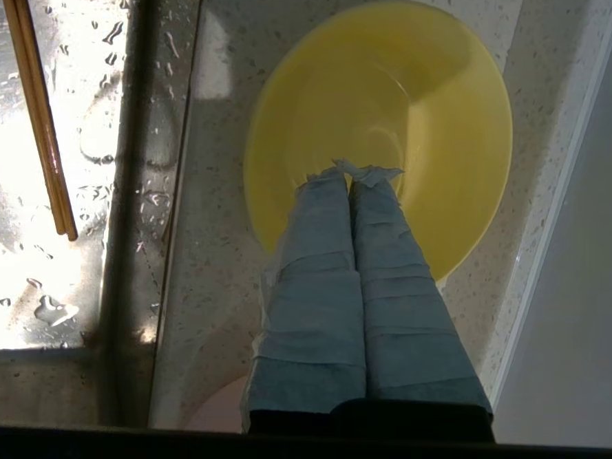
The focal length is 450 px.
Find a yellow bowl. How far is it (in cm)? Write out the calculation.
Position in the image: (385, 96)
Opposite edges: (255, 112), (510, 155)
Apparent size = sqrt((510 - 255)^2 + (155 - 112)^2) = 259 px
Actual size ≈ 11.1 cm
Depth = focal length * actual size / apparent size = 450 * 11.1 / 259 = 19.3 cm
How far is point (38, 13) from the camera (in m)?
0.334
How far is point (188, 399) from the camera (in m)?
0.225
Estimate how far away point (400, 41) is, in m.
0.190
